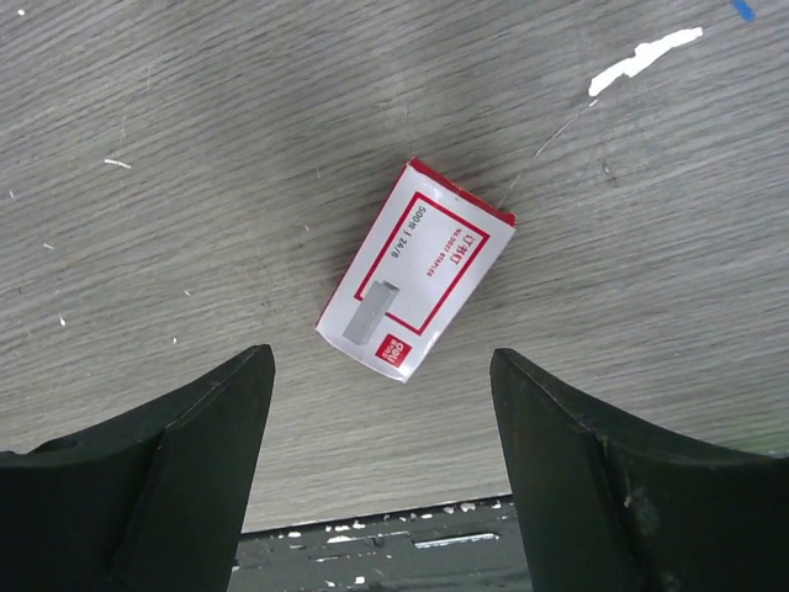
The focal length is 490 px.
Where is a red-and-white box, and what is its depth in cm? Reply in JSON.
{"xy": [434, 241], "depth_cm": 15.2}
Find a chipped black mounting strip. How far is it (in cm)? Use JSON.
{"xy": [464, 548], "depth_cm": 22.2}
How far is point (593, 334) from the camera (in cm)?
17.1
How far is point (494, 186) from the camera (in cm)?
15.5
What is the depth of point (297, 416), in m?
0.20
